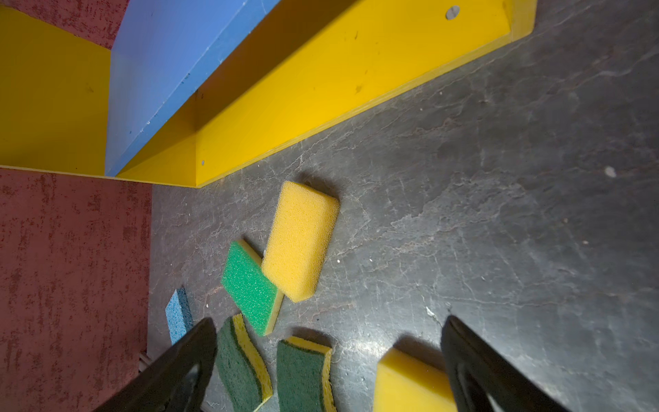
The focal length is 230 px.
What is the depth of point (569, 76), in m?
0.147
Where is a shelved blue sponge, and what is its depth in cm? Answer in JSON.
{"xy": [177, 311], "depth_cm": 46.2}
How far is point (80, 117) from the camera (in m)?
0.339
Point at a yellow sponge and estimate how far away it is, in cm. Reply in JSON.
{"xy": [307, 210], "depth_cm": 24.4}
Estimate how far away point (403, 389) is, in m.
0.169
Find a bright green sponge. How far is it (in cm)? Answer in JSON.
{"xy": [257, 296], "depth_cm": 29.7}
